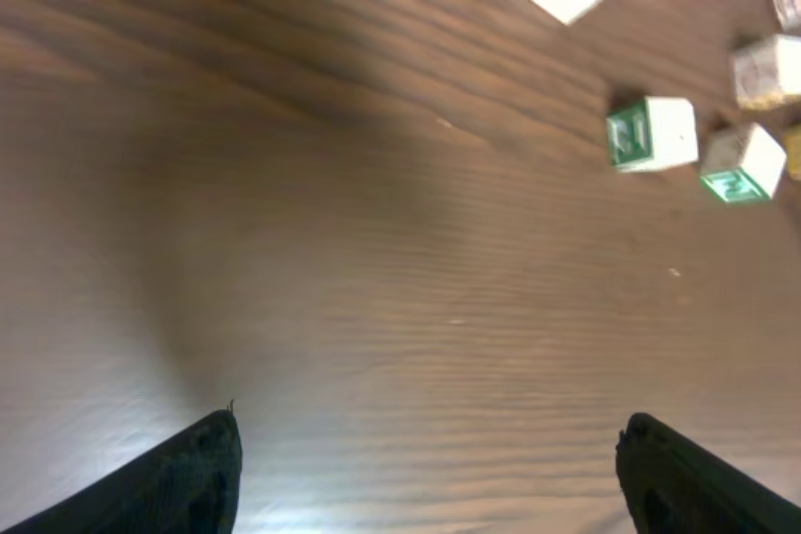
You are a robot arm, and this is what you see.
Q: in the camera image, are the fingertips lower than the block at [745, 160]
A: Yes.
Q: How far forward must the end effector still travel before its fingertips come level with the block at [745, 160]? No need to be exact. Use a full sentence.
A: Ignoring sideways offset, the block at [745, 160] is ahead of the fingertips along the gripper's axis by 192 millimeters.
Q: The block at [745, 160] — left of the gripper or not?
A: no
